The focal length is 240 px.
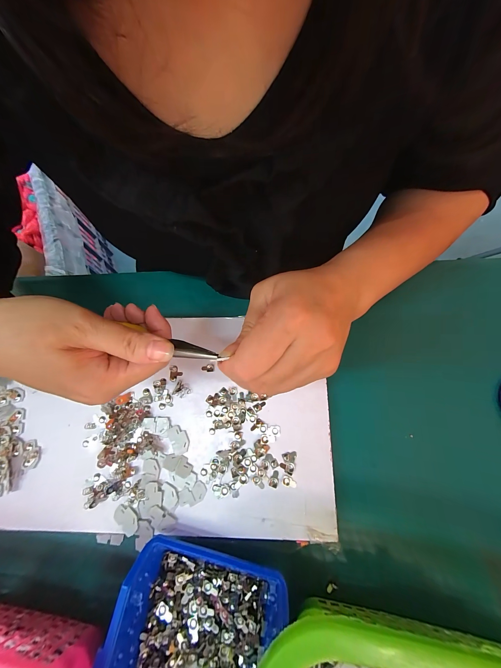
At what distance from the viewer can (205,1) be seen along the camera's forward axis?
4.47 inches

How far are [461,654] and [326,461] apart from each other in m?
0.119

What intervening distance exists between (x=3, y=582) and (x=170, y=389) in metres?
0.242

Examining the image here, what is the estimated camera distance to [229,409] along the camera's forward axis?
0.241 m

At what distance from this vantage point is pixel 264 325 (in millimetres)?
139

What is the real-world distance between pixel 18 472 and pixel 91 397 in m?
0.176

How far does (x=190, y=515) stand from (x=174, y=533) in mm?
20

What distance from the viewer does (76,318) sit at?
0.142m

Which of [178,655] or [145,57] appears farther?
[178,655]

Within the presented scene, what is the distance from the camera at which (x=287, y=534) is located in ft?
0.698

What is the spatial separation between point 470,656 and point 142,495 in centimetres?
24.3

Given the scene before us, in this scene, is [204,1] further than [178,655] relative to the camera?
No

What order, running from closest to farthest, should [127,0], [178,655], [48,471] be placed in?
[127,0] → [178,655] → [48,471]

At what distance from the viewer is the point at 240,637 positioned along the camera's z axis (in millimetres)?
197

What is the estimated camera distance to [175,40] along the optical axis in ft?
0.401

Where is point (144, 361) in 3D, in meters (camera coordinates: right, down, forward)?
(-0.066, 0.017, 0.152)

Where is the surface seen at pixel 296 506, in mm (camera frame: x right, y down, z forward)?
(42, 155, 218)

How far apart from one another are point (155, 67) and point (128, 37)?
14 millimetres

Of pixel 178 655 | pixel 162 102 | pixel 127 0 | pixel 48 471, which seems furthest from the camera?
pixel 48 471

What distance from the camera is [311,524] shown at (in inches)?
8.43

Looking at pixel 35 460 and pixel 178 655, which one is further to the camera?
pixel 35 460

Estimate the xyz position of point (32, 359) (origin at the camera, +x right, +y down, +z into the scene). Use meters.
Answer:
(-0.121, 0.014, 0.135)

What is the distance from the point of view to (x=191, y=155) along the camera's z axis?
0.533 ft
